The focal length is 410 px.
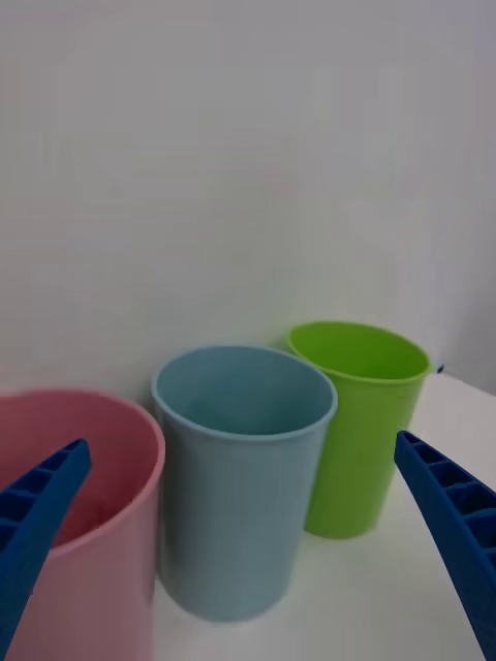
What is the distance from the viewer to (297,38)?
399mm

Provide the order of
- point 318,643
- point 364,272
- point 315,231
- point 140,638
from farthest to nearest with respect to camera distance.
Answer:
1. point 364,272
2. point 315,231
3. point 318,643
4. point 140,638

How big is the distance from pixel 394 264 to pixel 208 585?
0.51m

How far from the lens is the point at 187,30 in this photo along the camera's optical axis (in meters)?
0.33

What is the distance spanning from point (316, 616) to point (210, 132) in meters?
0.48

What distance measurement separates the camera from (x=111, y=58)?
305mm

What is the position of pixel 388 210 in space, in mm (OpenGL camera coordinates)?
(204, 177, -582)

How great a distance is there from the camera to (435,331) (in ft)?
2.77

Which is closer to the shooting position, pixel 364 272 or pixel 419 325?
pixel 364 272

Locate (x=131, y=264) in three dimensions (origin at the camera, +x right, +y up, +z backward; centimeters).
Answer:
(-10.3, 6.1, -36.6)

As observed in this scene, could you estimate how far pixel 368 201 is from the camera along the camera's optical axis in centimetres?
54.9

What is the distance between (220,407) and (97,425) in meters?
0.15

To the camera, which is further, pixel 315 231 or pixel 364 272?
pixel 364 272

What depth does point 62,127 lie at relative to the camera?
0.979 feet

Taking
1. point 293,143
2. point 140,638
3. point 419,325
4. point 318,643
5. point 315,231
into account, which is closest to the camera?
point 140,638

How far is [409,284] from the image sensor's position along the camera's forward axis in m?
0.70

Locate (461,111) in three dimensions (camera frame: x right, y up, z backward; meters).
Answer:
(0.328, 0.339, -0.614)

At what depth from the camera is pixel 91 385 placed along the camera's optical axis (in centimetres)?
38.2

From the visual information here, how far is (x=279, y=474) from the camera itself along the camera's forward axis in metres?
0.32

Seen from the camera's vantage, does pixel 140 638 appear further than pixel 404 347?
No

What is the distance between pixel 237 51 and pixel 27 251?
25.7 cm

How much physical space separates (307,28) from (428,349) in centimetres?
65.6

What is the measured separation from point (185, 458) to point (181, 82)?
0.31 meters
